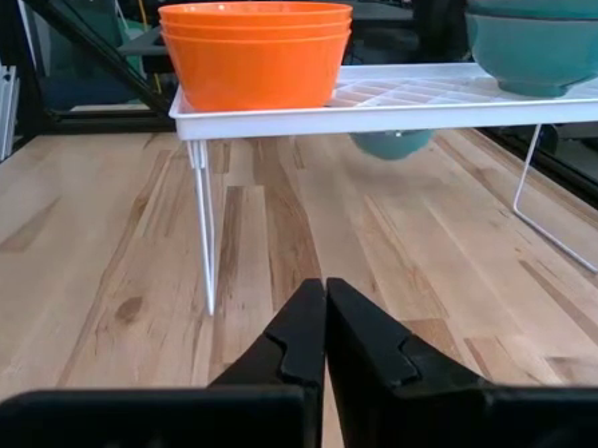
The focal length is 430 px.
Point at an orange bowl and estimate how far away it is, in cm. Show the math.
Location: (238, 74)
Edges: (175, 71), (337, 71)
Span in the image = 337 - 175 = 162 px
Real span ~ 10.4 cm
Depth = focal length * real span / span in the image = 430 * 10.4 / 162 = 27.6 cm
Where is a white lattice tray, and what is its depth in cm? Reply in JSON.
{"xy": [368, 94], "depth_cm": 32.9}
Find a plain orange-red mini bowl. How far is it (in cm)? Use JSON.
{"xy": [329, 28], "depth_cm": 25.8}
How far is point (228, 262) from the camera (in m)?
0.389
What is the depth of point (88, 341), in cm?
30.4
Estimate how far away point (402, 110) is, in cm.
26.9
